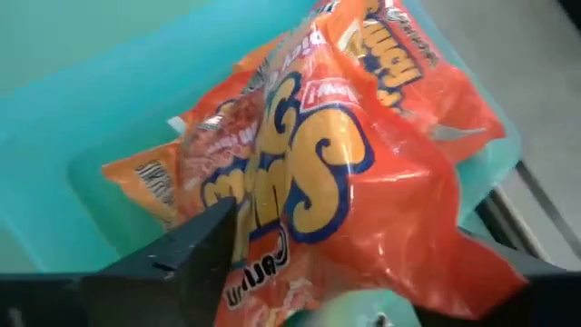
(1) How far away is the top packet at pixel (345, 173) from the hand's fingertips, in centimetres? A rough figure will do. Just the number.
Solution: 4
